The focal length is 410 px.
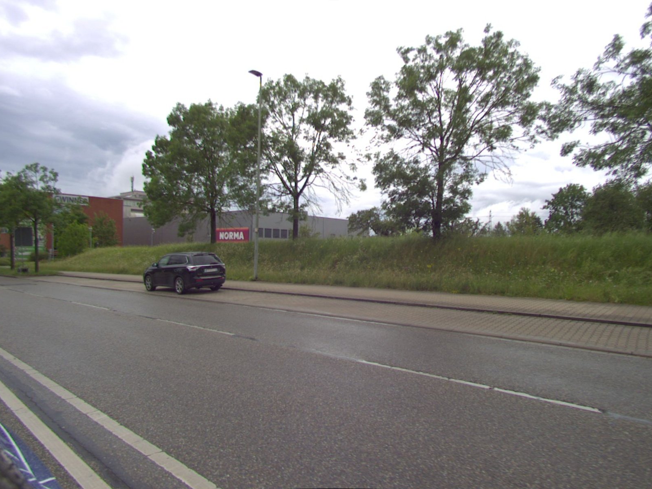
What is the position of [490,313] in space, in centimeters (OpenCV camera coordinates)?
(412, 169, 1010)

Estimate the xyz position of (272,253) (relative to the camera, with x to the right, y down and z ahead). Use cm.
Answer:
(-348, 58, 2673)

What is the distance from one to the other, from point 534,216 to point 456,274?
67.8 m

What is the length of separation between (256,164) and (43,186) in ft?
73.5

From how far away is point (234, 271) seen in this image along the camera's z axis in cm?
2315

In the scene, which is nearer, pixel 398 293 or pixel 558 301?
pixel 558 301

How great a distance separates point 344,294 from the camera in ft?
47.5

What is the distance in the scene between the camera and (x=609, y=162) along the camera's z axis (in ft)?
42.6

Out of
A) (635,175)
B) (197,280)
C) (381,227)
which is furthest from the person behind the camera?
(381,227)

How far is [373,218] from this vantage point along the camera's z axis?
6173cm

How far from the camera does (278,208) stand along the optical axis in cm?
2503

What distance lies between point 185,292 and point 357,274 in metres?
6.99

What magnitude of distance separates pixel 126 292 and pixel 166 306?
278 inches

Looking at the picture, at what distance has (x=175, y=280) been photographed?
16841mm

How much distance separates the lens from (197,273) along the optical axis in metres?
16.1

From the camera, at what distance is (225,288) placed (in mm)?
18115

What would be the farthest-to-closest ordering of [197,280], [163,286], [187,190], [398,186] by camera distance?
[187,190], [398,186], [163,286], [197,280]

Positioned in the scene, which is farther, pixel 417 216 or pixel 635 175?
pixel 417 216

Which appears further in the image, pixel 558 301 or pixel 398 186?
pixel 398 186

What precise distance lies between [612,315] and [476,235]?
393 inches

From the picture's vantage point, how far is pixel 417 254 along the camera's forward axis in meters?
19.2

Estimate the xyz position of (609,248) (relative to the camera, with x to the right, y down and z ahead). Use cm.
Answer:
(1009, 13, 1424)

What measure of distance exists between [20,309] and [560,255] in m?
18.1
